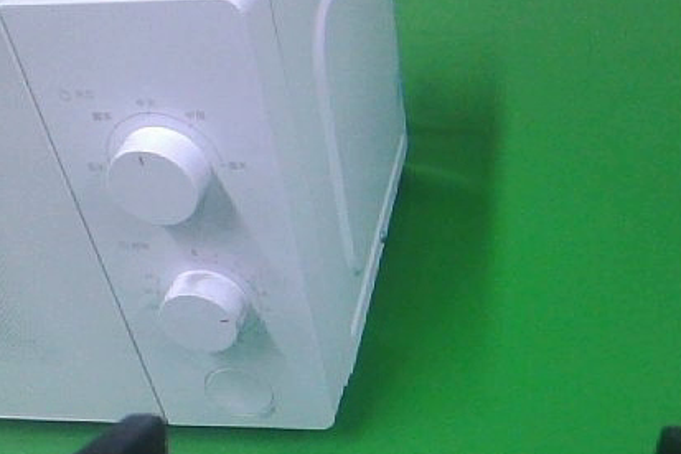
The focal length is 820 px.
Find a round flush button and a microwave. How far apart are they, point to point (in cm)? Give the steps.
Round flush button: pixel (241, 393), depth ≈ 41.4 cm
Microwave: pixel (145, 111), depth ≈ 31.4 cm
Offset in the image plane ≈ 12.4 cm
Depth offset = 41.4 − 31.4 = 10.0 cm
Straight-line distance = √(offset in the image plane² + depth offset²) = √(12.4² + 10.0²) = 15.9 cm
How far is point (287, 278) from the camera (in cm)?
36.2
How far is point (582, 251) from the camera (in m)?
0.528
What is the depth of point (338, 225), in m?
0.414
